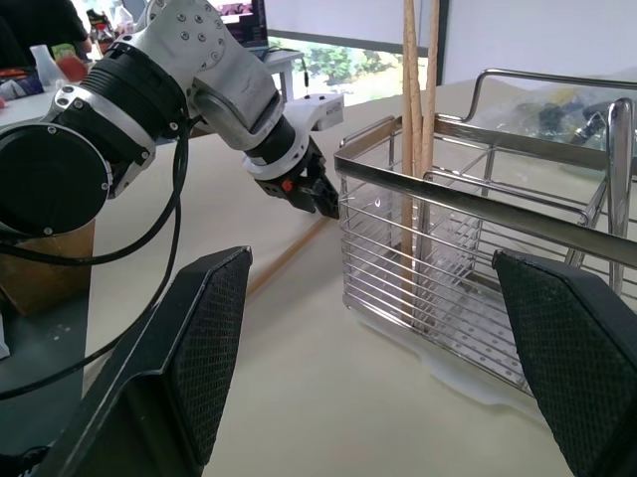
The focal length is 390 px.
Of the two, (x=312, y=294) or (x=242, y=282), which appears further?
(x=312, y=294)

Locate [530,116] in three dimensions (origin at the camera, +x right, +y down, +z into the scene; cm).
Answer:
(29.4, -16.5, 52.7)

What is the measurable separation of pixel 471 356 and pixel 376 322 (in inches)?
2.73

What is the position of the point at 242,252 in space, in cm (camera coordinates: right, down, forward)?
(-1.7, 0.4, 9.4)

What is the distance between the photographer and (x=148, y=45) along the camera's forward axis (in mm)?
243

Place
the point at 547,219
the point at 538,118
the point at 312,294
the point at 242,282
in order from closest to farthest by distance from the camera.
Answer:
the point at 242,282
the point at 547,219
the point at 312,294
the point at 538,118

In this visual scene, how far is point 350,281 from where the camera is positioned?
29.8 cm

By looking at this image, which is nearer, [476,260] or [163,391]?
[163,391]

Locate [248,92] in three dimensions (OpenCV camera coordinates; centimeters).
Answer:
(-4.8, -10.8, 29.0)

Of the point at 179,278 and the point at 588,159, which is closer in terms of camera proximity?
the point at 179,278

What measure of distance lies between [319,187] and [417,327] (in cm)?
15.7

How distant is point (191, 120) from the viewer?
28.9 centimetres

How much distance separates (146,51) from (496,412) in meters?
0.31

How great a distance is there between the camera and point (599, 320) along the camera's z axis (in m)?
0.06

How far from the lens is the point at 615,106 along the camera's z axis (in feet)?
0.61

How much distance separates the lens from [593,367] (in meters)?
0.06

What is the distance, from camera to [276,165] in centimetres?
34.0

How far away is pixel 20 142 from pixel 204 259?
7.05 inches

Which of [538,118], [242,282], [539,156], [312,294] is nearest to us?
[242,282]

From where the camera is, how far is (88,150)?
0.22 meters

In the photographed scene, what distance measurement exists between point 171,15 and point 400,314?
254 mm

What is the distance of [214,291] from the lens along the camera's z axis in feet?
0.24

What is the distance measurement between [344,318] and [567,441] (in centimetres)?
23.8
